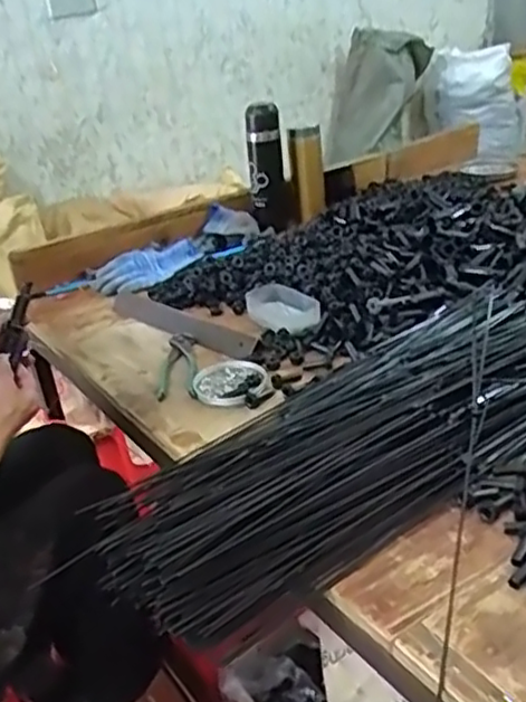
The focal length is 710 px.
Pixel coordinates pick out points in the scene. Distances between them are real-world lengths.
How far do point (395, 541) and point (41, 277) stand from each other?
830mm

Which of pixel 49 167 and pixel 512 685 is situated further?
pixel 49 167

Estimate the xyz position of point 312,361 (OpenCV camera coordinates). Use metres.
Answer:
(0.062, 0.014, 0.902)

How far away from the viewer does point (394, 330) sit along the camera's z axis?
0.918 meters

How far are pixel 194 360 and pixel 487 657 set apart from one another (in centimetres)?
53.8

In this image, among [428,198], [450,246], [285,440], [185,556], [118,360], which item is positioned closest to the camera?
[185,556]

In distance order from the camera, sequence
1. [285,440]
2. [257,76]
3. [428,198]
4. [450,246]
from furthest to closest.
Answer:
[257,76] > [428,198] > [450,246] > [285,440]

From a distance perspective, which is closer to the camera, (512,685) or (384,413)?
(512,685)

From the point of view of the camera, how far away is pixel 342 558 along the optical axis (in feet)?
1.957

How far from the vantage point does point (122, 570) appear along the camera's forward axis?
584 mm

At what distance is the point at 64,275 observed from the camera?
124.1 cm

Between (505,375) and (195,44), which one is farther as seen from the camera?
(195,44)

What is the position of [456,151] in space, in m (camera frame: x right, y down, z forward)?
(0.414, -0.427, 1.575)

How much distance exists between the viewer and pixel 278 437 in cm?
69.9

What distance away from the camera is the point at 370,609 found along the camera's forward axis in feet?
1.801

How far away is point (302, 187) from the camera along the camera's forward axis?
1.343 metres

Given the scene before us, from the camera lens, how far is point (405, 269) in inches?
41.45

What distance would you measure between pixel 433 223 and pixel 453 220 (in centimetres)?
3.1

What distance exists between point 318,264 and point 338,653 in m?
0.553

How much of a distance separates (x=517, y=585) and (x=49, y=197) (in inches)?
94.87

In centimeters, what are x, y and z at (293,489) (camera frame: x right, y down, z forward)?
(2.7, 12.3, 63.0)

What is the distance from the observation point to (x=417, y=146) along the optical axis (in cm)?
156.9

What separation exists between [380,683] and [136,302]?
2.147 ft
